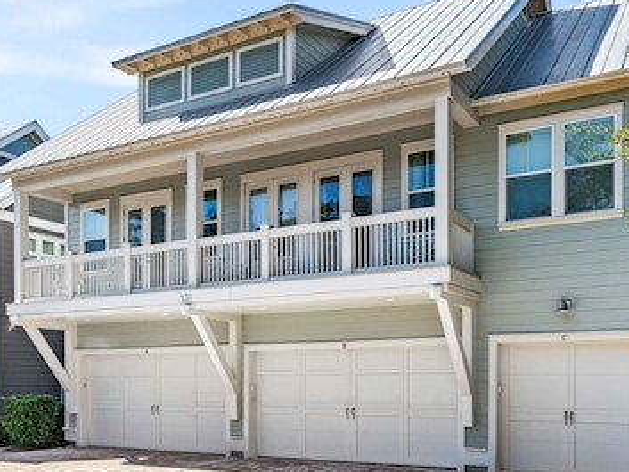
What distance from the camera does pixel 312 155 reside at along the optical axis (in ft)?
53.0

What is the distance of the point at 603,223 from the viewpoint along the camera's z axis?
12820 millimetres

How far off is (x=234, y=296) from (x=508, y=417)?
17.4 feet

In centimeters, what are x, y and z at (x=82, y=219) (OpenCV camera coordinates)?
(-570, -40, 1987)

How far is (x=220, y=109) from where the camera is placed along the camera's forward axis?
16329mm

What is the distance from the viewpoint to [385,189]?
599 inches

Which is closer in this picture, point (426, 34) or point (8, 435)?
point (426, 34)

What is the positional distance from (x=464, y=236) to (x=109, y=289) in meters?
7.71

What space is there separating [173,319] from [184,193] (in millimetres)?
2840

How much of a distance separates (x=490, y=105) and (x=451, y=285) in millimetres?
3377

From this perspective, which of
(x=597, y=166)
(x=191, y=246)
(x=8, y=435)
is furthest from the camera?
(x=8, y=435)

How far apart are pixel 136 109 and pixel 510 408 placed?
37.8ft

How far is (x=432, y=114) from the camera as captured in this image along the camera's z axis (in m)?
14.0

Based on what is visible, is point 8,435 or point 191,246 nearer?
point 191,246

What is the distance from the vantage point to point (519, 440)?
44.8ft

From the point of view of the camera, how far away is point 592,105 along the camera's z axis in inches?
513

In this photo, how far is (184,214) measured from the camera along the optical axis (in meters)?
18.1

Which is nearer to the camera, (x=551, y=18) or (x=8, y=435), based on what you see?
(x=551, y=18)

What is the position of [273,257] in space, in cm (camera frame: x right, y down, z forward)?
(-75, 39, 1467)

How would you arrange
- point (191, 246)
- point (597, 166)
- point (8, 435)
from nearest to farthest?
point (597, 166)
point (191, 246)
point (8, 435)

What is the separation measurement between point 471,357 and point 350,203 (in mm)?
3879

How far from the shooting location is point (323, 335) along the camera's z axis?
621 inches

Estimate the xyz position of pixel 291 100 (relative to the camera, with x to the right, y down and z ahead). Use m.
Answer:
(-0.41, -2.43, 14.32)
